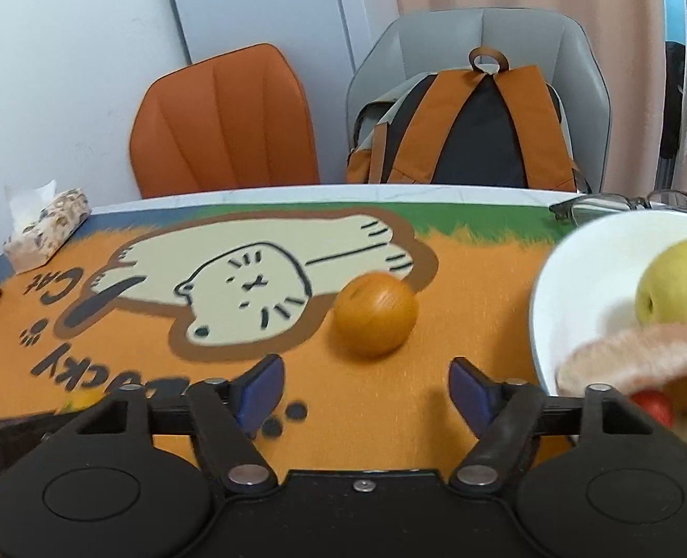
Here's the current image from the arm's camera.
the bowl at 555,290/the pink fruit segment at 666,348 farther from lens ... the bowl
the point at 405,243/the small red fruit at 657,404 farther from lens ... the point at 405,243
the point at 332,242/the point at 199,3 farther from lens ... the point at 199,3
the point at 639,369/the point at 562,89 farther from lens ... the point at 562,89
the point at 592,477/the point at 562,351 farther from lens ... the point at 562,351
